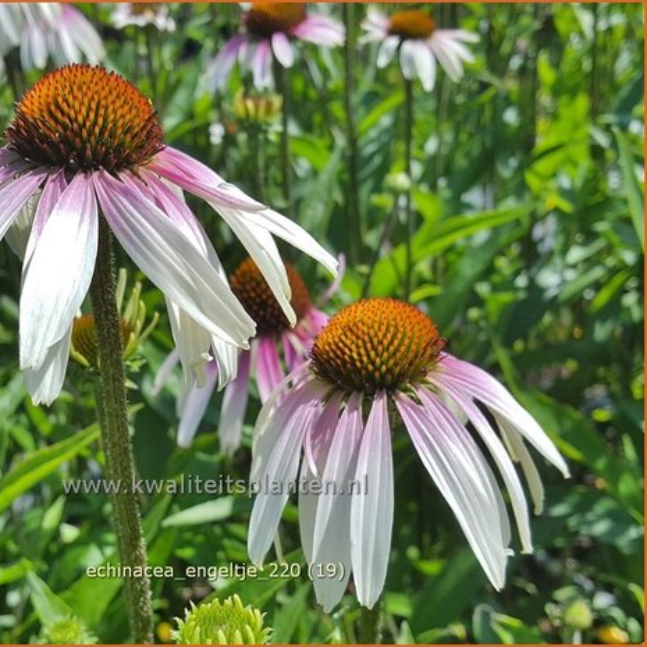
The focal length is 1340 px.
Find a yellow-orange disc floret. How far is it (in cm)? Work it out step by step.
Position in the image: (85, 121)
Edge pixels: (16, 116), (162, 128)
Size in pixels = sqrt((162 - 16)^2 + (128 - 116)^2) = 146 px
Actual size: about 3.2 cm
Depth = focal length * actual size / size in pixels = 1340 * 3.2 / 146 = 29.4 cm
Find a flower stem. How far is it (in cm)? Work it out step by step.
Position in the image: (120, 440)
Edge pixels: (103, 223), (141, 640)
Size in pixels = sqrt((141 - 103)^2 + (640 - 223)^2) = 419 px
Actual size: about 9.3 cm
Depth = focal length * actual size / size in pixels = 1340 * 9.3 / 419 = 29.7 cm
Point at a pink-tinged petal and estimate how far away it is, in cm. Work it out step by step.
Position in the image: (373, 505)
Edge pixels: (368, 605), (379, 391)
Size in pixels = sqrt((379 - 368)^2 + (605 - 391)^2) = 214 px
Actual size: about 4.7 cm
Depth = focal length * actual size / size in pixels = 1340 * 4.7 / 214 = 29.4 cm
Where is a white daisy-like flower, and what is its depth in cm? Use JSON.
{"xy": [82, 194], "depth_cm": 28.1}
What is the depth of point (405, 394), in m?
0.320
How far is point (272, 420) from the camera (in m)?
0.329
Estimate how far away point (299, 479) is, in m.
0.320
